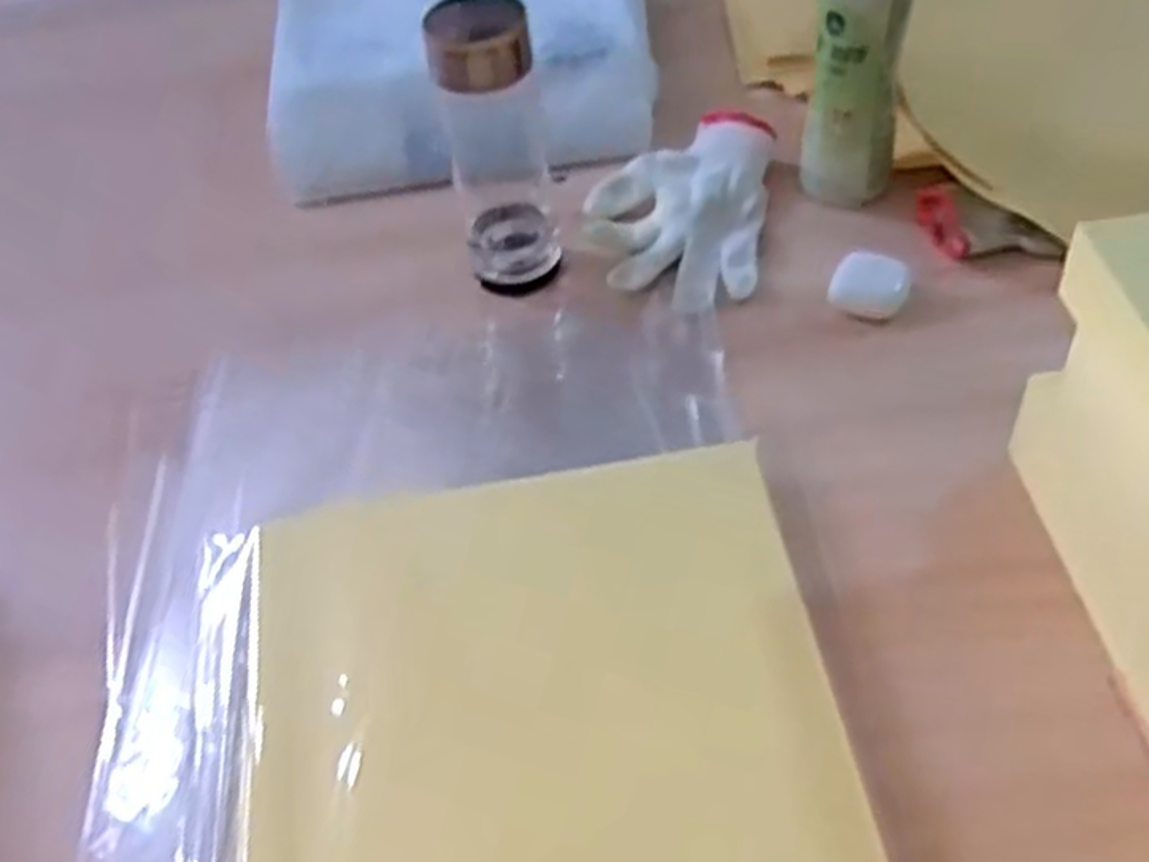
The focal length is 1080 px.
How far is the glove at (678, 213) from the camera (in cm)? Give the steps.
Edges: (707, 116), (707, 312)
Physical size ≈ 14.1 cm
Size in pixels = 312 - 116 = 196 px
Distance from the camera = focal length * physical size / size in pixels = 1080 * 14.1 / 196 = 77.7 cm
